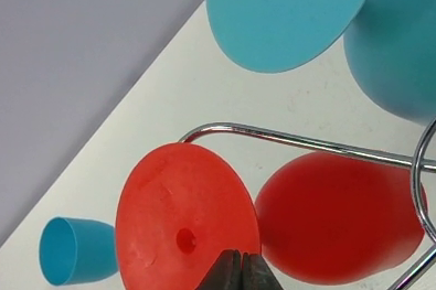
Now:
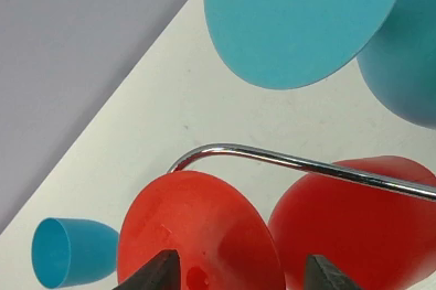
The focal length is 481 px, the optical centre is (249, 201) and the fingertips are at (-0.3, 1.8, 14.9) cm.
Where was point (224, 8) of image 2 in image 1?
[223, 3]
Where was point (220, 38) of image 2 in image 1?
[219, 29]
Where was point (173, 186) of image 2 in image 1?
[174, 155]
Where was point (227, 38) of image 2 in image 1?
[226, 29]
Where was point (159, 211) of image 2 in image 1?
[159, 175]
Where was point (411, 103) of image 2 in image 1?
[392, 94]
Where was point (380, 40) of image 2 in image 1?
[364, 35]
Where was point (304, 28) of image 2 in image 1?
[292, 18]
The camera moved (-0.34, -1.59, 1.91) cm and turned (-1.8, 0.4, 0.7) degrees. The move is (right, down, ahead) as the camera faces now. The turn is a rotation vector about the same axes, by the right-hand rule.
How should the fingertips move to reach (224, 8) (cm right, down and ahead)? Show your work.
Same point in image 1: (223, 3)
Lens distortion: small
With the camera's turn undone = (223, 3) rotated by (1.8, -0.4, -0.7) degrees = (217, -15)
Parallax in y = -15 - 8 = -23 px
Pixels from centre = -15 - 201 = -216 px
Depth = (focal length · move down - pixels from centre · move ahead) / parallax = (481 · (-1.59) - (-216) · 1.91) / (-23) = (-764.79 - (-412.56)) / (-23) = -352.23 / (-23) = 15.3 cm
Right of the camera = (x - centre x) · depth / focal length = (224 - 249) · 15.3 / 481 = -0.8 cm
Down from the camera = (y - centre y) · depth / focal length = (8 - 201) · 15.3 / 481 = -6.1 cm
From the fingertips = (right, down, depth) - fingertips = (-0.8, -6.1, 15.3) - (-0.3, 1.8, 14.9) = (-0.5, -7.9, 0.4) cm
Between the fingers? no
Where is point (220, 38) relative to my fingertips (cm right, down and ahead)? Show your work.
Same point in image 1: (219, 29)
Lens distortion: small
With the camera's turn undone = (219, 29) rotated by (1.8, -0.4, -0.7) degrees = (213, 12)
Parallax in y = 12 - 38 = -26 px
Pixels from centre = 12 - 201 = -189 px
Depth = (focal length · move down - pixels from centre · move ahead) / parallax = (481 · (-1.59) - (-189) · 1.91) / (-26) = (-764.79 - (-360.99)) / (-26) = -403.8 / (-26) = 15.5 cm
Right of the camera = (x - centre x) · depth / focal length = (220 - 249) · 15.5 / 481 = -0.9 cm
Down from the camera = (y - centre y) · depth / focal length = (38 - 201) · 15.5 / 481 = -5.3 cm
From the fingertips = (right, down, depth) - fingertips = (-0.9, -5.3, 15.5) - (-0.3, 1.8, 14.9) = (-0.6, -7.1, 0.6) cm
Between the fingers? no
